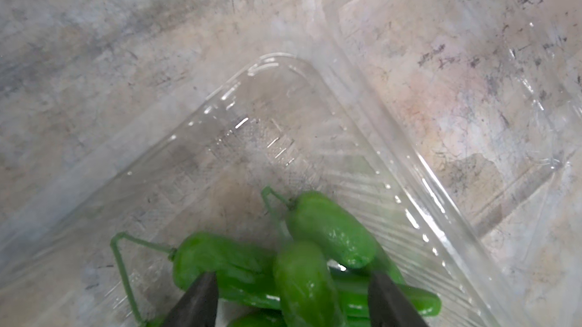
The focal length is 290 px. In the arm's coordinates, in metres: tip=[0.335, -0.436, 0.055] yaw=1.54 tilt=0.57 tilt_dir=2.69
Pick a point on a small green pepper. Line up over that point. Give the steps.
Small green pepper: at (311, 310)
Spot straight below the gripper: (295, 290)
Offset right in the picture ≈ 0.005 m
Offset up in the picture ≈ -0.006 m
Picture right, in the arm's axes = (cos(yaw), sin(yaw)) = (cos(1.54), sin(1.54)) = (0.031, 1.000)
Picture up, in the arm's axes = (-sin(yaw), cos(yaw)) = (-1.000, 0.031)
Move = offset right × picture right + offset up × picture up = 0.005 × (0.031, 1.000) + (-0.006) × (-1.000, 0.031) = (0.006, 0.005) m
New position = tip + move = (0.335, -0.436) + (0.006, 0.005) = (0.341, -0.431) m
Distance to move = √(0.006² + 0.005²) = 0.008 m
Already lined up (within 0.02 m)? 0.008 < 0.02, so yes
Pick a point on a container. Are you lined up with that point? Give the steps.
Container: at (21, 319)
Spot straight below the gripper: (295, 290)
Offset right in the picture ≈ -0.097 m
Offset up in the picture ≈ -0.018 m
Picture right, in the arm's axes = (cos(yaw), sin(yaw)) = (cos(1.54), sin(1.54)) = (0.031, 1.000)
Picture up, in the arm's axes = (-sin(yaw), cos(yaw)) = (-1.000, 0.031)
Move = offset right × picture right + offset up × picture up = -0.097 × (0.031, 1.000) + (-0.018) × (-1.000, 0.031) = (0.015, -0.098) m
New position = tip + move = (0.335, -0.436) + (0.015, -0.098) = (0.350, -0.534) m
Distance to move = √(0.015² + (-0.098)²) = 0.099 m
Lined up (within 0.02 m)? 0.099 ≥ 0.02, so no
